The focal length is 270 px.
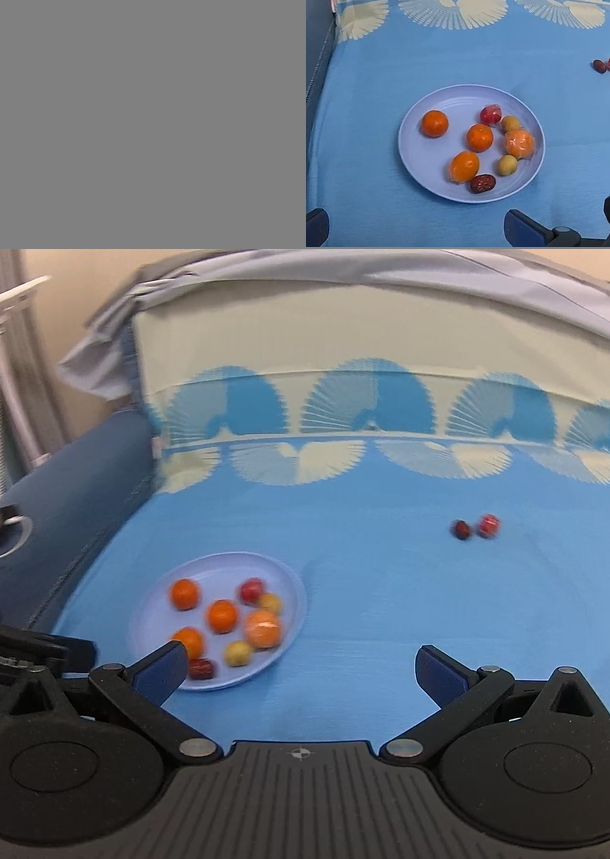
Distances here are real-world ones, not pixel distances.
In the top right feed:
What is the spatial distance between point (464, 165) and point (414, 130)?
99 mm

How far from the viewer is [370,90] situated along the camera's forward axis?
0.46 meters

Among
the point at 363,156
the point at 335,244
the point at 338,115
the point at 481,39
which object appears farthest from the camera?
the point at 481,39

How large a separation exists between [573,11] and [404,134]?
0.59m

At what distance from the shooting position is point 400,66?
504 millimetres

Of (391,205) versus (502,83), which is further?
(502,83)

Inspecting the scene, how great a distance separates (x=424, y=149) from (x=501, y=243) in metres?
0.16

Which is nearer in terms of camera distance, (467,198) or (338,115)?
(467,198)

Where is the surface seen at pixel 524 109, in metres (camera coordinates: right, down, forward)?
(0.101, -0.022, 0.399)

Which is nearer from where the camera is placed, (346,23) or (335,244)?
(335,244)

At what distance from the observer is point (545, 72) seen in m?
0.49

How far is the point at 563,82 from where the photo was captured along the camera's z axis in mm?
477

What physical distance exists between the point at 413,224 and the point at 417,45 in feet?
1.24

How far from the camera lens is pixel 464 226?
1.001ft

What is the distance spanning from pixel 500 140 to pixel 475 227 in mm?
131

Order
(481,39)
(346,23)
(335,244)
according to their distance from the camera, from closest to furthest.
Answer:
(335,244)
(481,39)
(346,23)

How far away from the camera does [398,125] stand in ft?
1.33

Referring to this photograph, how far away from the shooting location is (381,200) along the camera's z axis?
323 mm

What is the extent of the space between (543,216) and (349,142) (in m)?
0.29

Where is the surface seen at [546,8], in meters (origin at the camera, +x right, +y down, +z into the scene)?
(0.248, -0.311, 0.656)

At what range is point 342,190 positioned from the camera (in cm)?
32.6

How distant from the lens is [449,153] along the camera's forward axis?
0.37m

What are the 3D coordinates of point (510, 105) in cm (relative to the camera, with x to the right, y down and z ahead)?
(8.1, -2.8, 41.1)
